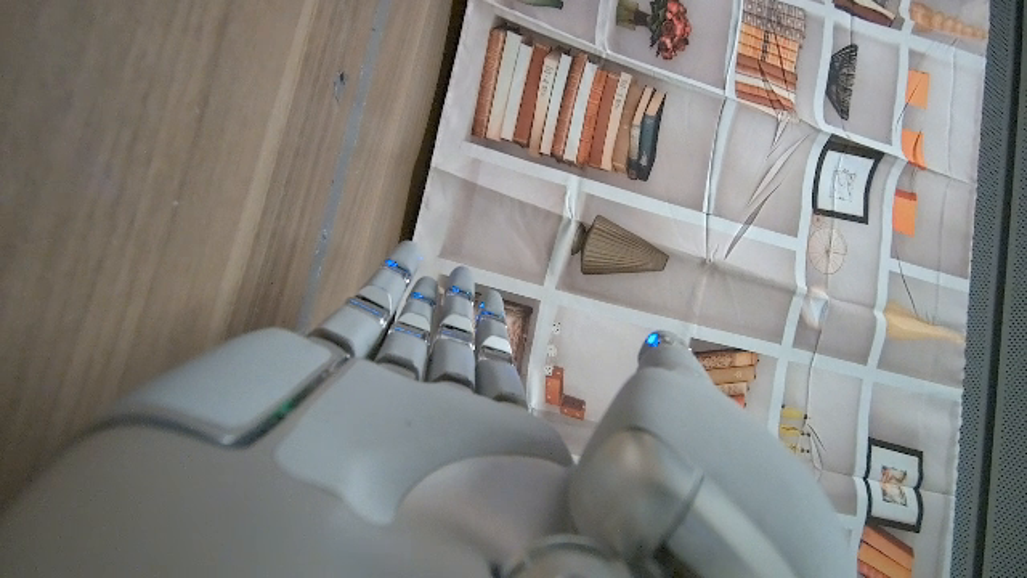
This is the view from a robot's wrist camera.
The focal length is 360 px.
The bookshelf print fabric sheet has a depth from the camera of 52 cm.
